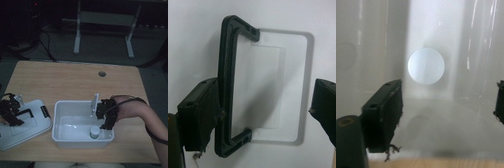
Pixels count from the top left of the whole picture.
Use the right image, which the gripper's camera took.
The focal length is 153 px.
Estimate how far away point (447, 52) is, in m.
0.22
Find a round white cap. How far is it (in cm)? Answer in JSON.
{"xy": [425, 66], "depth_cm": 16.7}
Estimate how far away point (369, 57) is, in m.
0.21
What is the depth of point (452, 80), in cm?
23.1
